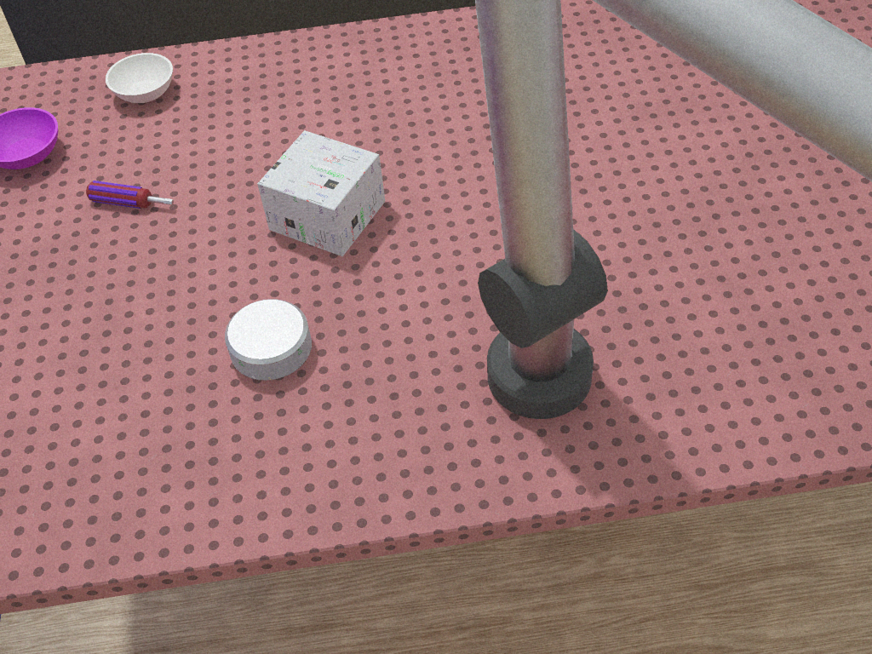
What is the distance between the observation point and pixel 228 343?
1065mm

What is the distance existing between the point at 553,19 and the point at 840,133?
234mm

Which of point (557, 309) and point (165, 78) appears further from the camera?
point (165, 78)

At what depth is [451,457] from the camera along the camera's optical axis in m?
1.00

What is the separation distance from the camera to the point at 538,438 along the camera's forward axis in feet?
3.32

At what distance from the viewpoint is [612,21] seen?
1.42 metres

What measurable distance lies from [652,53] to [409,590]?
0.98 metres

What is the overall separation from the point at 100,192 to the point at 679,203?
669 millimetres

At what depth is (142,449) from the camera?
3.383ft

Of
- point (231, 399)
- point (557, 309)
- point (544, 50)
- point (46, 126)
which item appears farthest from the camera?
point (46, 126)

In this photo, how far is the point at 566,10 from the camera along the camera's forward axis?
144.3 centimetres

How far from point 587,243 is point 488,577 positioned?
102.9 centimetres

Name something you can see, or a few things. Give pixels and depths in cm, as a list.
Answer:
- can (268, 340): 106.3 cm
- screwdriver (123, 195): 123.1 cm

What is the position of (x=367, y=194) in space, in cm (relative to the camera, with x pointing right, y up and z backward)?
(-7.6, 14.8, -118.0)

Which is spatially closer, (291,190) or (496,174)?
(496,174)

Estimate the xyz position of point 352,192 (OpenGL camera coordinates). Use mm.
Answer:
(-91, 145, -1144)

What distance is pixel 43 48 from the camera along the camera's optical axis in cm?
160.9

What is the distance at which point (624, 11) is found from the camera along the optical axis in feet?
2.15
